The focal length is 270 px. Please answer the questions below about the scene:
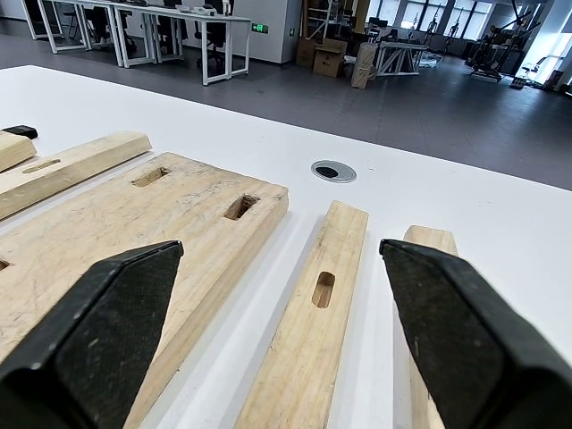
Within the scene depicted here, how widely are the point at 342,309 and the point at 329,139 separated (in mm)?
329

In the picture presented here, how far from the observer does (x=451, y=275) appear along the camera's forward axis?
0.065 meters

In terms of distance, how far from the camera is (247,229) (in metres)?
0.199

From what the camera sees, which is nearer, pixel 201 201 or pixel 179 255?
pixel 179 255

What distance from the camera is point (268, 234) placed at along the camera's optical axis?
0.227m

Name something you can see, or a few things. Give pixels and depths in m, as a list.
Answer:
- inner leg (307, 358): 0.133 m

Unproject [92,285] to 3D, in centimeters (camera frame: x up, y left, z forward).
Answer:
(-1.3, 4.4, 6.2)

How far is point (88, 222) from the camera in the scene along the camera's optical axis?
18.4 centimetres

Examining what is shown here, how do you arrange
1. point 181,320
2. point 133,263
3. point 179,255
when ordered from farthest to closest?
point 181,320 > point 179,255 > point 133,263

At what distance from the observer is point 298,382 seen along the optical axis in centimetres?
12.4

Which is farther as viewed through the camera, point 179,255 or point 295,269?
point 295,269

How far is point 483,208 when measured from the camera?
1.028 feet

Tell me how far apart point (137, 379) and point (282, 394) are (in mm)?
70

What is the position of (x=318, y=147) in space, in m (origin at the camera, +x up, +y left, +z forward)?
(0.122, -0.051, 0.399)

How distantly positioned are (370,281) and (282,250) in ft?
0.238

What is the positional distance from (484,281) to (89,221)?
0.710 ft

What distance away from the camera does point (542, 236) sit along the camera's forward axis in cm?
28.2

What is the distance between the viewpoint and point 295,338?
0.140m
